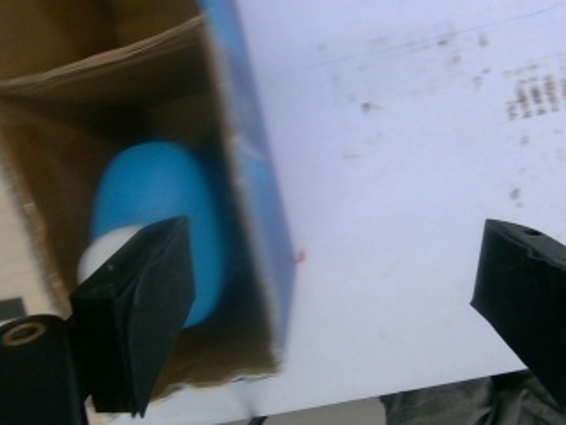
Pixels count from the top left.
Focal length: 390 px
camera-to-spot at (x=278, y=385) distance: 354 mm
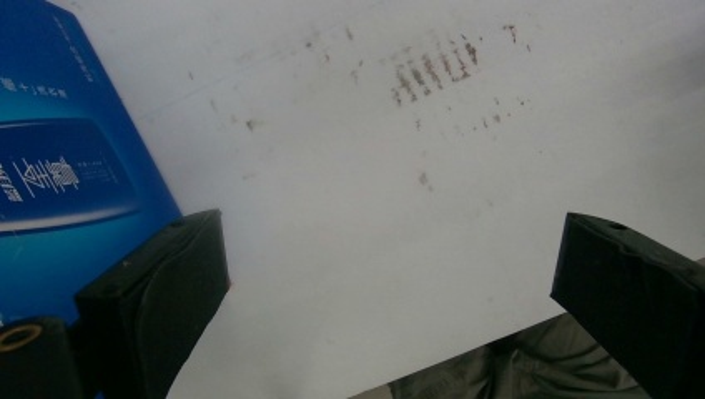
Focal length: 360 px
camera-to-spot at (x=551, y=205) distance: 300 mm
